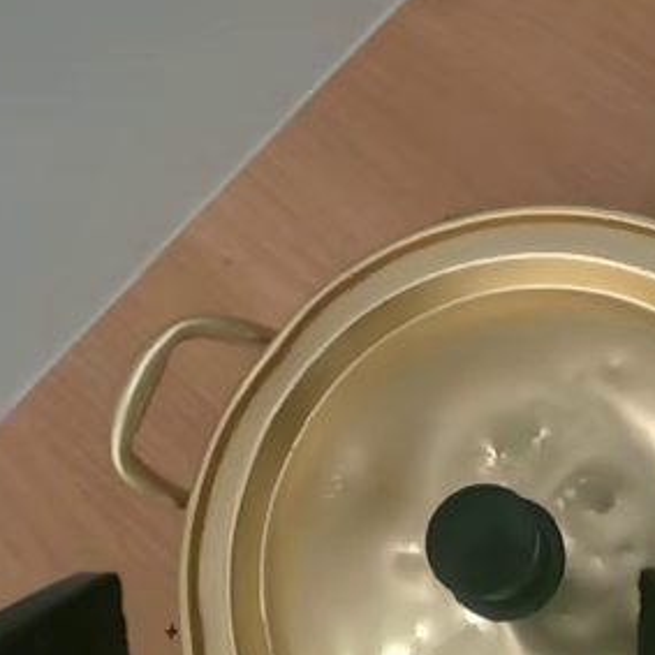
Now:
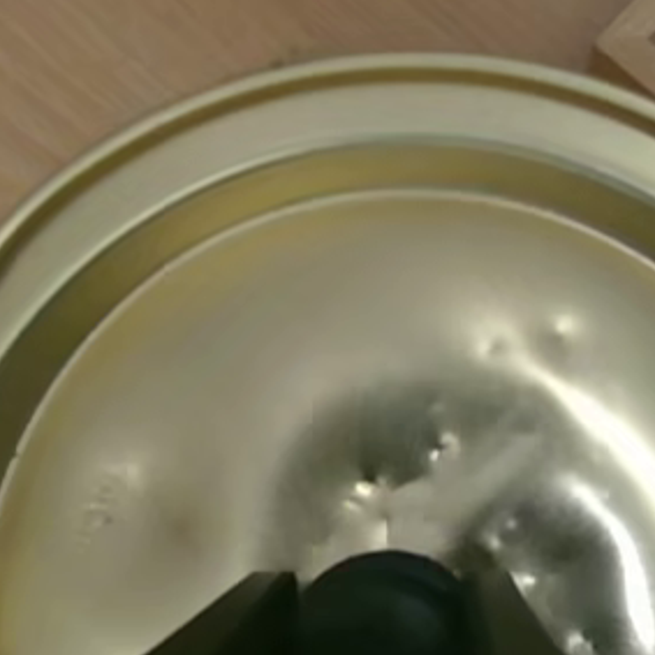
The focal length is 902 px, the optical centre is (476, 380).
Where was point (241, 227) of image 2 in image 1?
[428, 310]
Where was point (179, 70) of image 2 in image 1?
[397, 230]
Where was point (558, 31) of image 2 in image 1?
out of view
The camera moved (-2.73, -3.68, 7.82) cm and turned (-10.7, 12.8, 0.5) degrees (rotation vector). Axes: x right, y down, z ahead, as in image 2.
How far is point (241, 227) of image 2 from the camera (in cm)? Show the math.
Match in image 1: (428, 310)
Lens distortion: small
Corrected for the turn = (428, 310) rotated by (10.7, -12.8, -0.5) degrees = (213, 130)
Shift in y = 130 - 227 = -97 px
Pixels from centre = 130 - 380 = -250 px
Depth = (focal length · move down - pixels from centre · move ahead) / shift = (902 · (-3.68) - (-250) · 7.82) / (-97) = (-3319.36 - (-1955)) / (-97) = -1364.36 / (-97) = 14.1 cm
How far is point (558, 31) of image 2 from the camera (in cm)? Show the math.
Match in image 1: out of view, so can't triangulate
Depth by eye ≈ 21.3 cm
